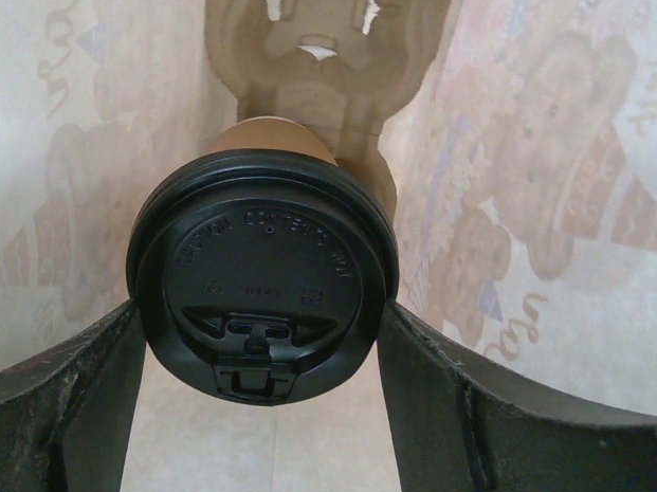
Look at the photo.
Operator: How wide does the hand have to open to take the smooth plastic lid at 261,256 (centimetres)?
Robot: 8.1
